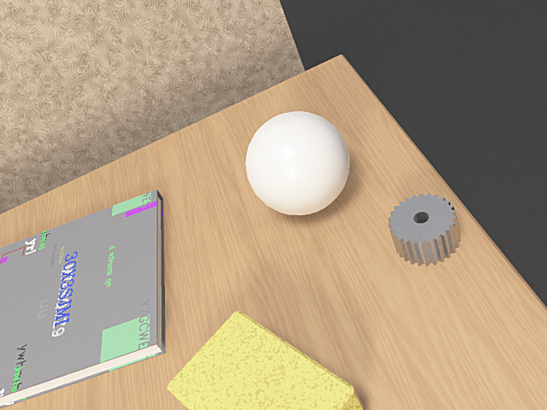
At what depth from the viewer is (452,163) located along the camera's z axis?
1.38m

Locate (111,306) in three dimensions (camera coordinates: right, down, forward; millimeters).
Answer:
(-105, 65, 395)

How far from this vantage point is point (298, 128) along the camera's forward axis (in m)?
0.37

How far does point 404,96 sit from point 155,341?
4.452ft

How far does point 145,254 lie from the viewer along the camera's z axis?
41.8 centimetres

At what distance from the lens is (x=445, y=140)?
1437 millimetres

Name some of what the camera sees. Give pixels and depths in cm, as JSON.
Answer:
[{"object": "gear", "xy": [425, 229], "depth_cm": 34.0}]

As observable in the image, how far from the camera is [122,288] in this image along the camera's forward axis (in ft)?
1.32

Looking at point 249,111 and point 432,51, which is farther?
point 432,51

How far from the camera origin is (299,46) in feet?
6.42

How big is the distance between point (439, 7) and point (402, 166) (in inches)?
62.62

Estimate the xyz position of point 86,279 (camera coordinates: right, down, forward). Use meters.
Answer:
(-0.128, 0.051, 0.421)

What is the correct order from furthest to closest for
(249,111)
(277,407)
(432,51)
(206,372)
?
1. (432,51)
2. (249,111)
3. (206,372)
4. (277,407)

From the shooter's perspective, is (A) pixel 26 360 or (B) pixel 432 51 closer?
(A) pixel 26 360

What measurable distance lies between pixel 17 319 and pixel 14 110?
52.2 centimetres

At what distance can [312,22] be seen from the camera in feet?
6.67

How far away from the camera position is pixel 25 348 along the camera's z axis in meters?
0.40

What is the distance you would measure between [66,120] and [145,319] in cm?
58.7
